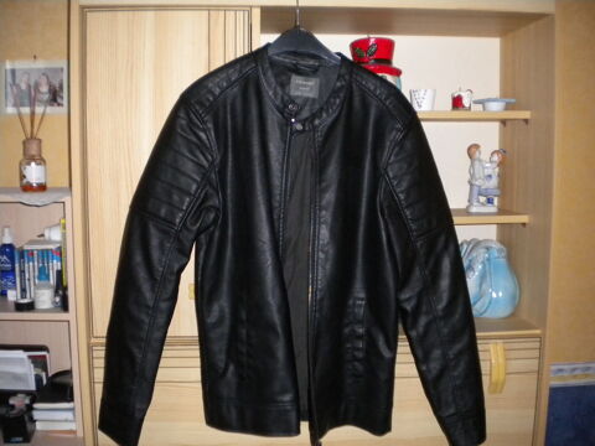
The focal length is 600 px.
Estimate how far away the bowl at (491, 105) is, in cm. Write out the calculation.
Endpoints: (473, 102), (515, 102)
Physical span ≈ 10.4 cm
Apparent span = 515 - 473 = 42 px
Distance = focal length · physical span / apparent span = 600 · 10.4 / 42 = 148.6 cm
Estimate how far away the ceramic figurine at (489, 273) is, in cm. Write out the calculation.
Endpoints: (483, 239), (499, 318)
Physical span ≈ 21.1 cm
Apparent span = √((499 - 483)² + (318 - 239)²) = 81 px
Distance = focal length · physical span / apparent span = 600 · 21.1 / 81 = 156.3 cm
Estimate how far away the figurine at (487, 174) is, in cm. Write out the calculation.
Endpoints: (477, 143), (477, 212)
Physical span ≈ 18.1 cm
Apparent span = 212 - 143 = 69 px
Distance = focal length · physical span / apparent span = 600 · 18.1 / 69 = 157.4 cm
